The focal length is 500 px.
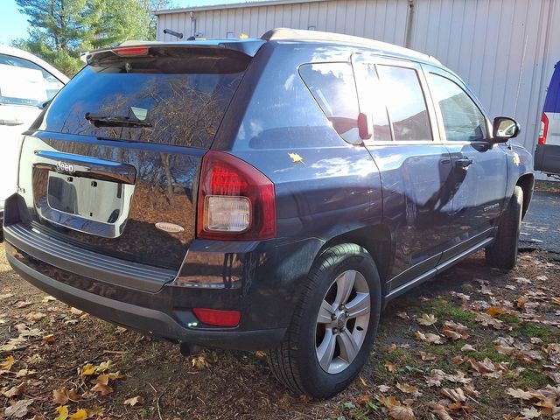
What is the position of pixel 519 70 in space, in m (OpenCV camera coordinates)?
(5.68, -3.31, 11.92)

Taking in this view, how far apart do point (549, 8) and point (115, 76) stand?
11877mm

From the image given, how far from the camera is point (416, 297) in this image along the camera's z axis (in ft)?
13.3

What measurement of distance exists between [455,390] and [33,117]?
434cm

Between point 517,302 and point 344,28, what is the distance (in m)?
11.4

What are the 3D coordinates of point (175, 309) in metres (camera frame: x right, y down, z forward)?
(-0.42, 0.40, 2.00)

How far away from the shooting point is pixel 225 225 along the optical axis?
1995 mm

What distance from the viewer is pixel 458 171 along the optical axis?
11.3 ft

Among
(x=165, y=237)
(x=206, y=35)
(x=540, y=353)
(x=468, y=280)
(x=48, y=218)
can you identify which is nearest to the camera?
(x=165, y=237)

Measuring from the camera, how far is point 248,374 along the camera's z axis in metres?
2.73

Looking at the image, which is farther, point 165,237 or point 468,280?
point 468,280

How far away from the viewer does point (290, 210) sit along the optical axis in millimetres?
2100

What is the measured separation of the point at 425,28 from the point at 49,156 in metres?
12.1

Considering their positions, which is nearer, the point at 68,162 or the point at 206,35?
the point at 68,162

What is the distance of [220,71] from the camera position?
2.25m

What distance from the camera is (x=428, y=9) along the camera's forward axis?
1259 cm

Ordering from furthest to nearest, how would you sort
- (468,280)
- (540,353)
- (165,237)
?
(468,280) → (540,353) → (165,237)

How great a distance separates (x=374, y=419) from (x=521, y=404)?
83 cm

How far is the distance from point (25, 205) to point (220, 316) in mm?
1424

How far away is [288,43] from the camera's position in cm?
241

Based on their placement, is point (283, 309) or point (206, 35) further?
point (206, 35)

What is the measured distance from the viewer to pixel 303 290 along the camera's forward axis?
2205 millimetres

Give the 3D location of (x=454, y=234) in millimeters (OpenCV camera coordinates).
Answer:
(1240, 177, 3568)
